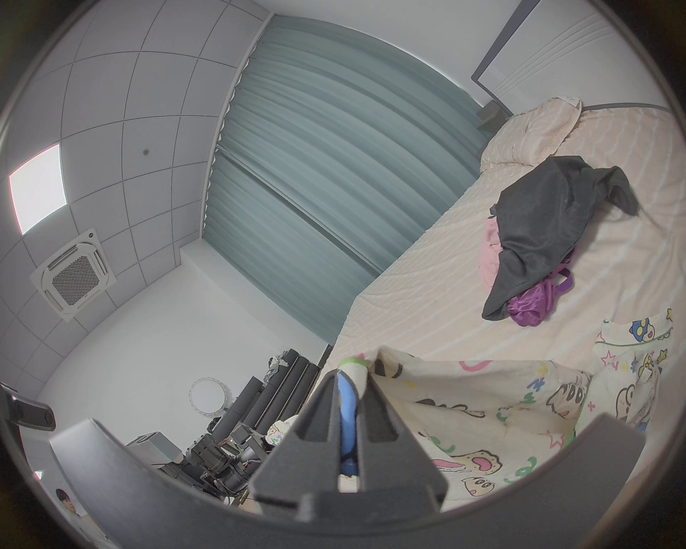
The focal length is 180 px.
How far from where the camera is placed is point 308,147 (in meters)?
1.48

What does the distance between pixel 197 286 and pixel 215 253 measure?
633 mm

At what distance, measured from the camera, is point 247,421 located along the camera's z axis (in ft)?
5.33

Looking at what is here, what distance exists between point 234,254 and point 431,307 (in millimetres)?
2840

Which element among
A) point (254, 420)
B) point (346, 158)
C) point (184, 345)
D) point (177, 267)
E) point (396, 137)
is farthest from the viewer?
point (177, 267)

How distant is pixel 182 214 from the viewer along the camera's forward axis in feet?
6.68

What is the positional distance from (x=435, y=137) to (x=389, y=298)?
1.31 metres

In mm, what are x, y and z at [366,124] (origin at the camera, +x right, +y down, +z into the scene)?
(195, -1214, 1241)

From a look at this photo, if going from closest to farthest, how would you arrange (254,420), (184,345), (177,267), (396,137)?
(396,137)
(254,420)
(184,345)
(177,267)

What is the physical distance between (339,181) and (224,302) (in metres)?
2.45

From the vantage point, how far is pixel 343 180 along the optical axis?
60.76 inches

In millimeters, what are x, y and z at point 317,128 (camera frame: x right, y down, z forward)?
(-214, -1289, 1363)

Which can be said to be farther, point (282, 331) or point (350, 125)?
point (282, 331)

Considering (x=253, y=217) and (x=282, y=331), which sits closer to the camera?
(x=253, y=217)

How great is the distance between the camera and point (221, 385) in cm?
197.4

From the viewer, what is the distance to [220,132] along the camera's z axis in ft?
5.37

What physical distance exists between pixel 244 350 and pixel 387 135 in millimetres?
3091

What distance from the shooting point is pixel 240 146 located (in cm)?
166.7

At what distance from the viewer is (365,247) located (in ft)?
5.93

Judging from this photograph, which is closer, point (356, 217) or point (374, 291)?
point (374, 291)

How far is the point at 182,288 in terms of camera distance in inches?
94.59

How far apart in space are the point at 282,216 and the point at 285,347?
6.018ft

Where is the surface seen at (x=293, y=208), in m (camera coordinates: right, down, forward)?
(-0.518, -0.704, 1.861)
